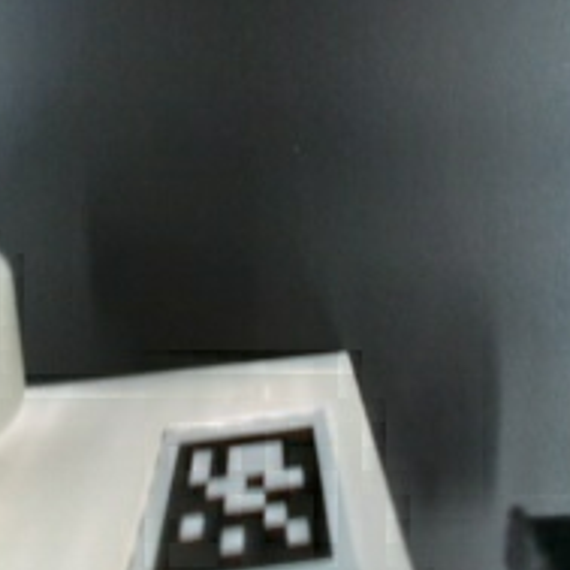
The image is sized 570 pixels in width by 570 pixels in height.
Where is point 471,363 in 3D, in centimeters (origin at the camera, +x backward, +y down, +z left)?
(-8.9, 0.8, -3.5)

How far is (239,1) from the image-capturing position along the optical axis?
78 mm

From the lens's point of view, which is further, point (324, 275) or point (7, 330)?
point (324, 275)

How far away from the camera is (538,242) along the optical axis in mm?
87

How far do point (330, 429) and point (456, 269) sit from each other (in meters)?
0.032

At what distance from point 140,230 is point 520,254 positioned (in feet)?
0.224

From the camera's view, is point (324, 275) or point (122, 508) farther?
point (324, 275)

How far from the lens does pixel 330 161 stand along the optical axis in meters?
0.083

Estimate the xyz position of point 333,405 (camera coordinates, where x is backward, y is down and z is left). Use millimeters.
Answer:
(-75, 11, -8)

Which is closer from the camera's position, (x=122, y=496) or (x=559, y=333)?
(x=122, y=496)

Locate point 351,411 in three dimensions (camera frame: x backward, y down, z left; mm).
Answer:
(-74, 11, -10)

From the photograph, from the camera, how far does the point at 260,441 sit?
70mm

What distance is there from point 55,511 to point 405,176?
0.062 metres

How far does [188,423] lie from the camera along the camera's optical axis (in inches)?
2.94

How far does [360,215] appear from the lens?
0.276 ft

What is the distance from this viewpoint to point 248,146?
0.081 metres

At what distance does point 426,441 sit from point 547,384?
24 mm

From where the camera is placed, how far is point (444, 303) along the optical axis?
0.287 feet

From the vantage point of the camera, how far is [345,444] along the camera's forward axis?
6.8 cm

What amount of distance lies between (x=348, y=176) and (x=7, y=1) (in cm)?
5.7

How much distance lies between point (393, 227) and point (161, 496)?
47mm
